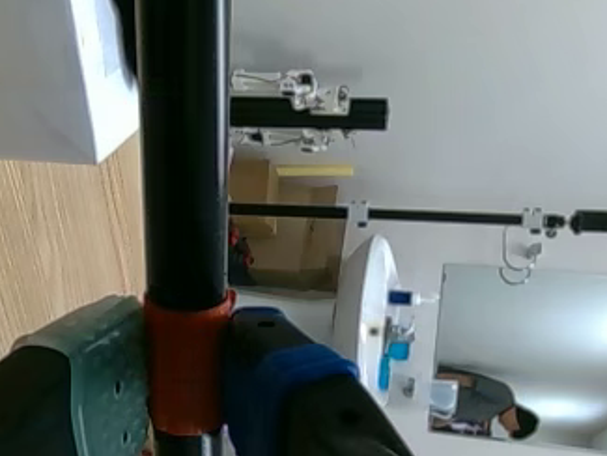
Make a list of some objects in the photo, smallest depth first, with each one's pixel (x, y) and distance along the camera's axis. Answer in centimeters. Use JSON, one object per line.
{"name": "white plastic part", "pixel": [359, 210], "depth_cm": 124.4}
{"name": "white plastic part", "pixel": [303, 92], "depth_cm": 177.6}
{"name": "white plastic part", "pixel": [307, 141], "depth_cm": 201.8}
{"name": "white sink", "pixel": [367, 277], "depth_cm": 215.8}
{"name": "cardboard box", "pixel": [249, 180], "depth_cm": 230.7}

